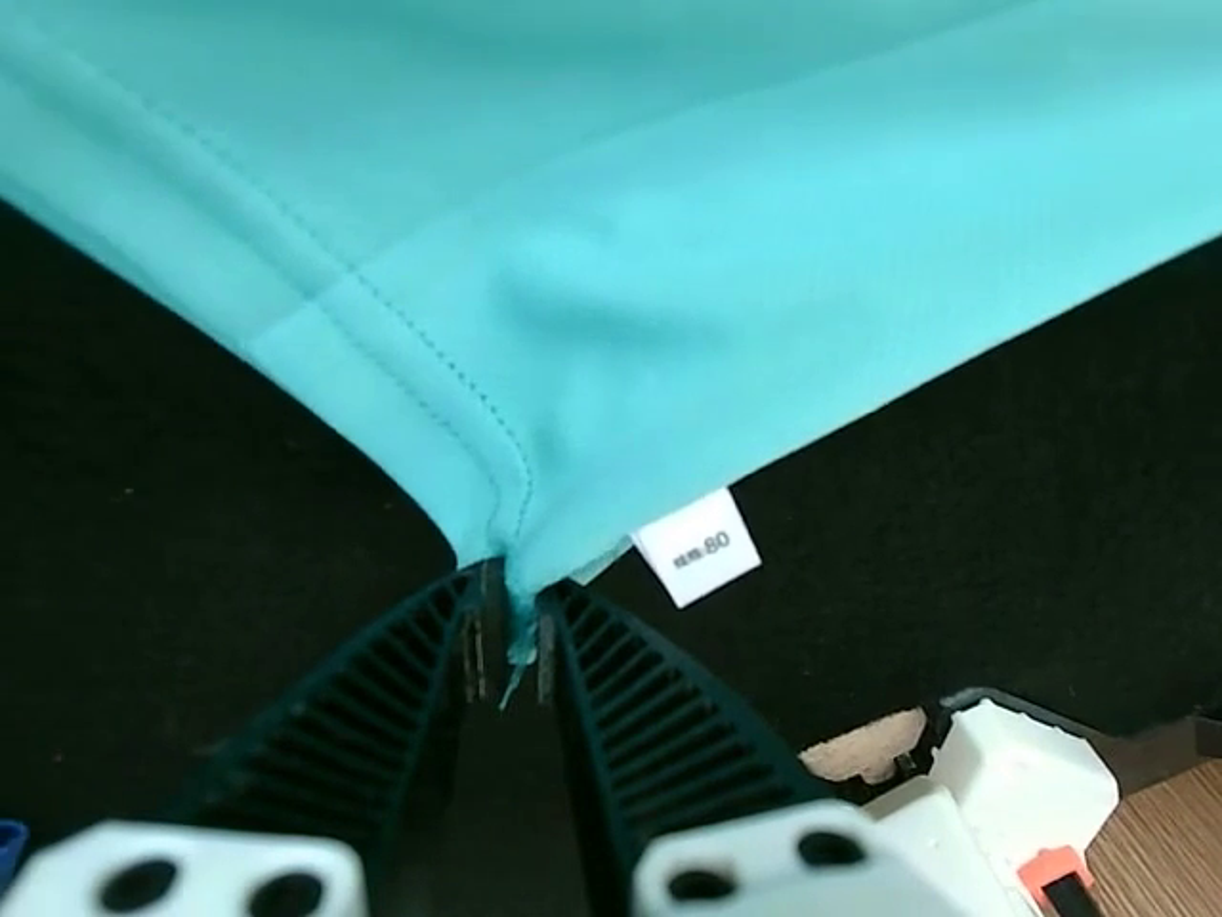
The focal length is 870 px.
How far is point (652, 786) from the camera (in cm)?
8.6
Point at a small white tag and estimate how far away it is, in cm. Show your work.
Position in the image: (695, 545)
Endpoints: (655, 572), (745, 526)
Size in the image = √((745 - 655)² + (572 - 526)²) = 101 px
Physical size ≈ 2.0 cm
Depth = focal length · physical size / size in the image = 870 · 2.0 / 101 = 17.2 cm
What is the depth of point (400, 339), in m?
0.137
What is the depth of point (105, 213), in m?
0.121
